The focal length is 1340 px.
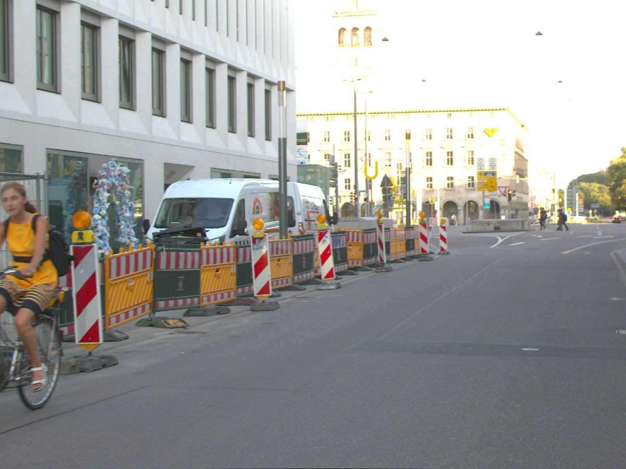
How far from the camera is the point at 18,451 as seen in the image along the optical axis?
8378 millimetres

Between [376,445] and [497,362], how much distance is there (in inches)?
217

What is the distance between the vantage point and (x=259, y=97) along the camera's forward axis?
46.9 m

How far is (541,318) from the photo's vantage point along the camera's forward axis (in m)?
20.2

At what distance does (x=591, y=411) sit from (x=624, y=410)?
0.88ft

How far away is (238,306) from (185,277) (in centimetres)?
179

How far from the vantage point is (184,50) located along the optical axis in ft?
128

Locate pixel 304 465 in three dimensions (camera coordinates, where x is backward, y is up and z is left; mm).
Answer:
(-8136, -1395, 52)

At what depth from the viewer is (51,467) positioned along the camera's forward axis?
788 cm

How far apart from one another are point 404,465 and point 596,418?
2.75 metres

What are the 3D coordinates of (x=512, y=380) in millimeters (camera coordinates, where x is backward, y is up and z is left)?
(-12695, -1374, -1888)

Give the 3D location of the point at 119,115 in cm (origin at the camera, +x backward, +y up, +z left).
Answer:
(-3398, 299, 491)

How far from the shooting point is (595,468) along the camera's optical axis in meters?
8.25

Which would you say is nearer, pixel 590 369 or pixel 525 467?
pixel 525 467

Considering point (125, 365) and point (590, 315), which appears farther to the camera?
point (590, 315)

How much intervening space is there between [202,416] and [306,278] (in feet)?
57.7

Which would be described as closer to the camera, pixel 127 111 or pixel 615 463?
pixel 615 463

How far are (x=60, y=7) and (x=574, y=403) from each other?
22322 millimetres

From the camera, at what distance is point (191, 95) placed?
39417 millimetres

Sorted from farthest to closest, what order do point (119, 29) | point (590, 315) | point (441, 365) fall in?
point (119, 29) > point (590, 315) > point (441, 365)

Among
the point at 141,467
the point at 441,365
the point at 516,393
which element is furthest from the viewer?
the point at 441,365

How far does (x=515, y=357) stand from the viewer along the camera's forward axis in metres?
14.7

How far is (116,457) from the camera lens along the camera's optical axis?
8.29 meters
